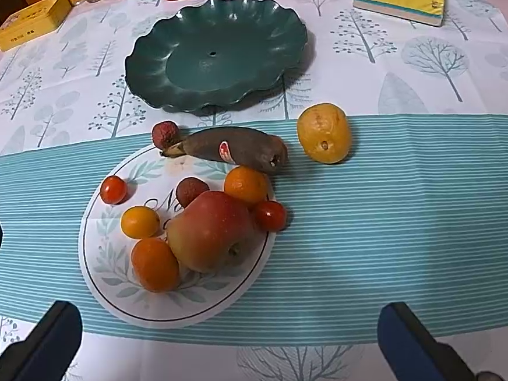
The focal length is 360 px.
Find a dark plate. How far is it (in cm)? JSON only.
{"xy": [220, 50], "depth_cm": 44.5}
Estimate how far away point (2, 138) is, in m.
0.48
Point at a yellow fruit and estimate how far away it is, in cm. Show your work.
Pixel: (323, 132)
Edge pixels: (314, 104), (334, 163)
Apparent size = √((334 − 314)² + (163 − 104)²) = 62 px
Real size ≈ 5.6 cm
Distance = focal length × real size / apparent size = 360 × 5.6 / 62 = 32.5 cm
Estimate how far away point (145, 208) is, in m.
0.32
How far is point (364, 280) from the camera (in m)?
0.27
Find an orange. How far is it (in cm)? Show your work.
Pixel: (155, 266)
Edge pixels: (148, 238), (162, 291)
Apparent size = √((162 − 148)² + (291 − 238)²) = 55 px
Real size ≈ 4.5 cm
Distance = focal length × real size / apparent size = 360 × 4.5 / 55 = 29.5 cm
